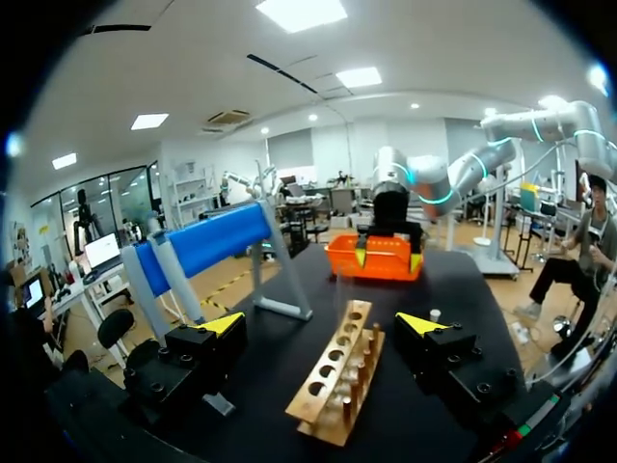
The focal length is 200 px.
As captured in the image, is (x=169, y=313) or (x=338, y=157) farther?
(x=338, y=157)

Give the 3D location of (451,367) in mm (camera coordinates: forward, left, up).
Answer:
(51, -47, -45)

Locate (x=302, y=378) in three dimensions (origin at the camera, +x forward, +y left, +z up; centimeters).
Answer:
(29.4, 2.8, -23.5)

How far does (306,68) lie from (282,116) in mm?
1837

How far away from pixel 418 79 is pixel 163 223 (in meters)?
6.46

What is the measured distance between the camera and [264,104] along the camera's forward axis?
10.275ft

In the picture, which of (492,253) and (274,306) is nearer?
(274,306)

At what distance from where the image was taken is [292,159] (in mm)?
5817

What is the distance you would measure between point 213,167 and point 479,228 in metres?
6.24

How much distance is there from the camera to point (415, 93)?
2.63m

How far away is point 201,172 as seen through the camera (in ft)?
13.86

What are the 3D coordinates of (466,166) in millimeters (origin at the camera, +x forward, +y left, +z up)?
(459, -434, 221)

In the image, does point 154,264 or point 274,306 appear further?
point 274,306

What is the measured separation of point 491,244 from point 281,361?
8.537ft

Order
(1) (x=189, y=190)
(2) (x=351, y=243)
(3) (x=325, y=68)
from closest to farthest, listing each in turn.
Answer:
(2) (x=351, y=243), (3) (x=325, y=68), (1) (x=189, y=190)

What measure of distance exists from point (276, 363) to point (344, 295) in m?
0.21

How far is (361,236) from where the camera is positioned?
398mm

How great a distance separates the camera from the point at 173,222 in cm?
386.4

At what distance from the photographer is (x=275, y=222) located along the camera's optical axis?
0.41 m

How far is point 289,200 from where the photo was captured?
8.080 feet

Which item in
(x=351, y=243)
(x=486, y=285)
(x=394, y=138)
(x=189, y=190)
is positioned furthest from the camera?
(x=394, y=138)

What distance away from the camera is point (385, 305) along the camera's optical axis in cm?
46.7

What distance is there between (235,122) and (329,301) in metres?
4.63
